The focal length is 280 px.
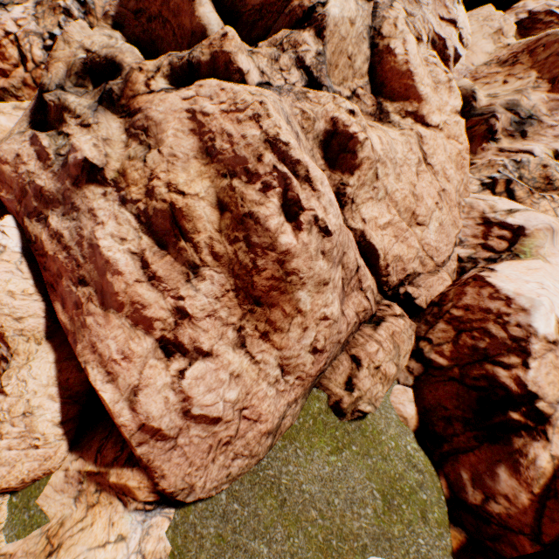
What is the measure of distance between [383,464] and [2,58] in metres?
69.2

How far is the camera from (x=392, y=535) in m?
5.08

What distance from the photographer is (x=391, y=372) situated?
21.2 ft

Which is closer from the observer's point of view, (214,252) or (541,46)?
(214,252)

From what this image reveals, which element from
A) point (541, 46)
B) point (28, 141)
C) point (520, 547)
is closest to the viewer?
point (520, 547)

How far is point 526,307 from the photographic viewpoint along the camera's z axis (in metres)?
5.85

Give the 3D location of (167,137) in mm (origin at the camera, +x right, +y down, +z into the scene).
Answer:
(-2124, -2686, 5289)

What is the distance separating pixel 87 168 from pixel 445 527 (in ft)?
31.5

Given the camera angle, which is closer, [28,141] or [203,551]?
[203,551]

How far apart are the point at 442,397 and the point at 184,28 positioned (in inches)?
417

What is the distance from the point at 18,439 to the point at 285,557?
537 cm

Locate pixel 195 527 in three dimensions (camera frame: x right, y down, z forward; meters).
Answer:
(-1.58, 4.65, 5.23)

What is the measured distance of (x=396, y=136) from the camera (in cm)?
746

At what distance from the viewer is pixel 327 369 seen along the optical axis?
6.17 meters

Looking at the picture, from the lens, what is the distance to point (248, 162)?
4766mm

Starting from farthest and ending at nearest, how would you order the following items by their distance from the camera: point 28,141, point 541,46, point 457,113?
point 541,46 > point 457,113 > point 28,141

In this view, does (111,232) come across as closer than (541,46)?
Yes

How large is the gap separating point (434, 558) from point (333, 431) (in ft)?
8.50

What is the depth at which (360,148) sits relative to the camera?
6.26 m

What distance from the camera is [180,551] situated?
5.11 m

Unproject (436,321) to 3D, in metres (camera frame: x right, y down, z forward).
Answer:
(3.92, 1.06, 7.00)

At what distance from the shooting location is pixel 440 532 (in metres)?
5.22

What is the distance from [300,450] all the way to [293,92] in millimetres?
7656
